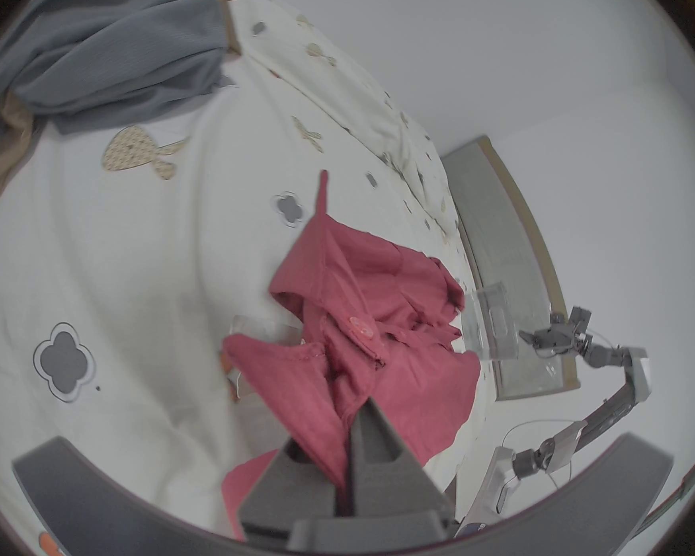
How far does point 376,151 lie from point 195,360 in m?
0.57

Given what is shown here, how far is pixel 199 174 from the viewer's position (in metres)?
0.15

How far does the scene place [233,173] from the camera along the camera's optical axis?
181 mm

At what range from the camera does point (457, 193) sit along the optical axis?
3.715 ft

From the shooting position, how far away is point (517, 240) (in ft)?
2.85

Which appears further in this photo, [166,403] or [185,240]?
[185,240]

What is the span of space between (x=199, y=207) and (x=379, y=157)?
19.50 inches

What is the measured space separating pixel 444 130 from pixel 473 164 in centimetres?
27.6

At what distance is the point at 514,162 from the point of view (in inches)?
38.45

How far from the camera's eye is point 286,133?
0.26 m

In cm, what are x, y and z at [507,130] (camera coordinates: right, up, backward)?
(107.1, 97.1, -96.7)

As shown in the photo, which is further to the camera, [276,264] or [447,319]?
[447,319]

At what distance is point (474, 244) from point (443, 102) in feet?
2.58

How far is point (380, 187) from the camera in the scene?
0.44m

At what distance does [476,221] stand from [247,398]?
128.5 cm

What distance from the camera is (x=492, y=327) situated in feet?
1.70

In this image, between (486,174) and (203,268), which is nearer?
(203,268)

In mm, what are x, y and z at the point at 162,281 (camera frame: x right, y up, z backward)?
(-130, -3, -113)

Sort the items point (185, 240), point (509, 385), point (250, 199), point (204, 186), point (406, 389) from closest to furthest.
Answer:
point (185, 240) → point (204, 186) → point (250, 199) → point (406, 389) → point (509, 385)

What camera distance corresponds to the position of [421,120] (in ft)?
3.01

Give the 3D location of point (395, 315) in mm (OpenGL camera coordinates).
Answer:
(63, -49, -268)

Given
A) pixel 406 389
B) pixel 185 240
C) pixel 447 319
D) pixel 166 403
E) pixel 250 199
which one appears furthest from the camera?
pixel 447 319

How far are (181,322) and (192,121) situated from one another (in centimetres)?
20.6
